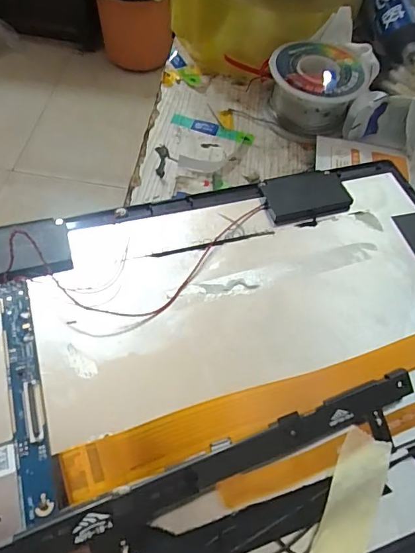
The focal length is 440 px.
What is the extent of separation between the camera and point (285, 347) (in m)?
0.17

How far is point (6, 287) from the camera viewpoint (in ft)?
0.55

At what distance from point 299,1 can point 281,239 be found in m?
0.15

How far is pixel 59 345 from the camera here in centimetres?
16.1

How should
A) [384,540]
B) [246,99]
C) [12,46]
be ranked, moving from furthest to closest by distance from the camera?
1. [12,46]
2. [246,99]
3. [384,540]

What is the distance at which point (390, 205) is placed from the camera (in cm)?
20.8

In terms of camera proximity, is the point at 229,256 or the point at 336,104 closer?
the point at 229,256

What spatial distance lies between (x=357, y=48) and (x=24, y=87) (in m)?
1.43

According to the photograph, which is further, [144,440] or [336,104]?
[336,104]

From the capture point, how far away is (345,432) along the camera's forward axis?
14.3 cm

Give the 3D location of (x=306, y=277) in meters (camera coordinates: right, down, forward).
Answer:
(0.041, 0.000, 0.182)

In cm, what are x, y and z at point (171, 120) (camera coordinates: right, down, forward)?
(-2.0, -8.9, 24.8)

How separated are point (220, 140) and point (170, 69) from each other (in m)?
0.07

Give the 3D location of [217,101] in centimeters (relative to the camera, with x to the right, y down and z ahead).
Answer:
(0.6, -10.5, 25.9)

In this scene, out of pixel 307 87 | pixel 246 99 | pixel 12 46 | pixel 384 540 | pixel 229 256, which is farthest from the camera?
pixel 12 46

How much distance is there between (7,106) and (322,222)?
1.48 metres

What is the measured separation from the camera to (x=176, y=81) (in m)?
0.27

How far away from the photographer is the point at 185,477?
0.427 feet

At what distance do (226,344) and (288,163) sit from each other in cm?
12.2

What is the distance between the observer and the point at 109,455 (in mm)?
141

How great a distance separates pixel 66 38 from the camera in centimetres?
149.2

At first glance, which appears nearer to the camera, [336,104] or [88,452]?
[88,452]

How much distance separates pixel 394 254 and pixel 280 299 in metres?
0.06
